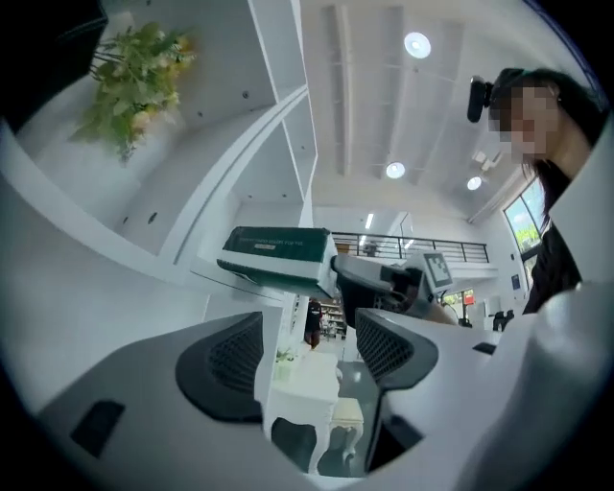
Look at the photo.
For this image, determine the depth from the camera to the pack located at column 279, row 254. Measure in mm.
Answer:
About 169 mm.
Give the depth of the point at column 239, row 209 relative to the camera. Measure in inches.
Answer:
About 19.4 in.
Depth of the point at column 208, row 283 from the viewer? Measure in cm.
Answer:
About 13.4 cm.
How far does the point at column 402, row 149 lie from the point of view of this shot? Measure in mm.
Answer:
About 3949 mm.
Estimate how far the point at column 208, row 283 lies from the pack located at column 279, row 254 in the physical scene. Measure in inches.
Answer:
About 3.4 in.
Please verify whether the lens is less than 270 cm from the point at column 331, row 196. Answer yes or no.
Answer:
No.
